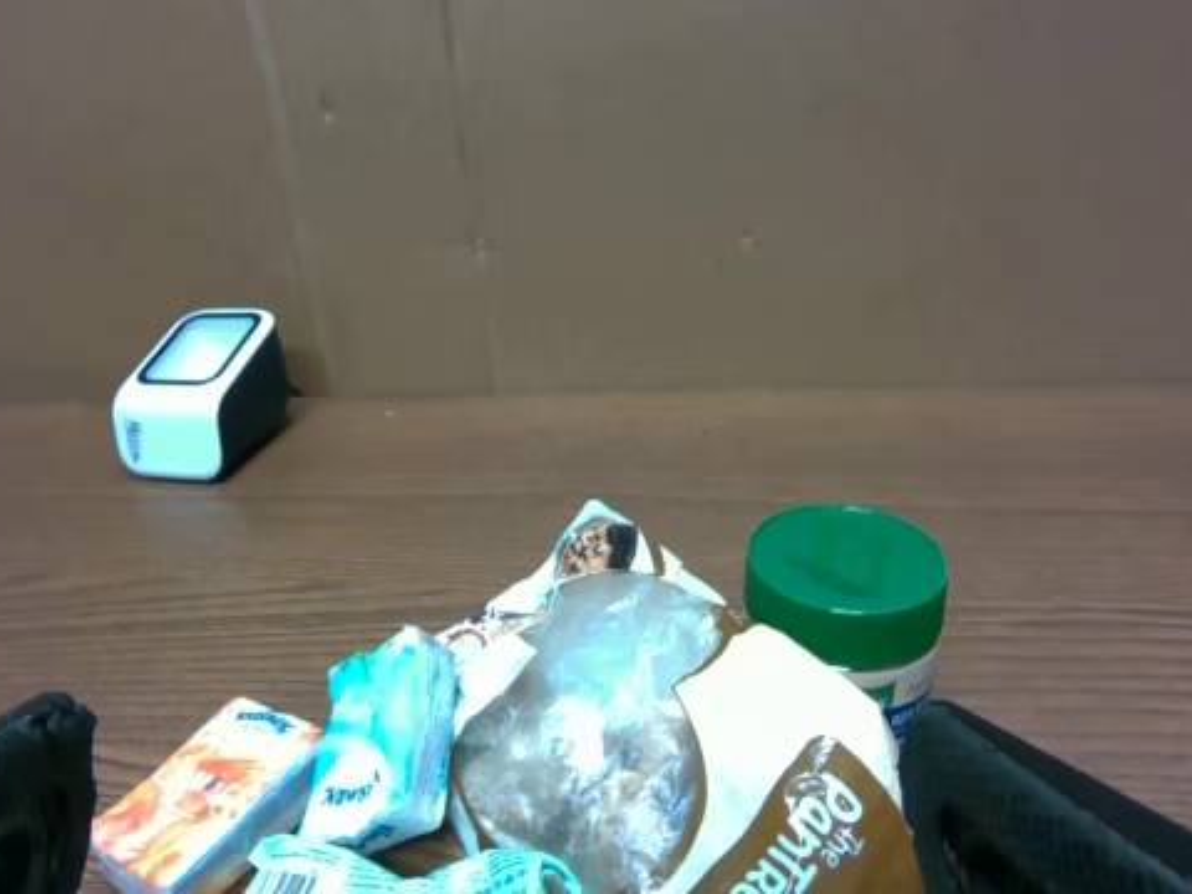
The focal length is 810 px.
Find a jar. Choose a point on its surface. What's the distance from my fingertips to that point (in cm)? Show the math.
Where the fingertips would meet: at (515, 739), depth ≈ 9.5 cm
Jar: at (848, 572), depth ≈ 27.3 cm
Ahead = object depth − fingertip depth = 27.3 − 9.5 = 17.8 cm
Right of the fingertips ≈ 11.3 cm
Down from the fingertips ≈ 0.9 cm
Total distance = √(ahead² + right² + down²) = √(17.8² + 11.3² + 0.9²) = 21.1 cm
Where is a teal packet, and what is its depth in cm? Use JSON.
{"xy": [378, 793], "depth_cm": 27.1}
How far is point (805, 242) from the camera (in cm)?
56.0
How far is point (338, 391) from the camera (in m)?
0.69
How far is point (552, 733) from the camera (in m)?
0.29
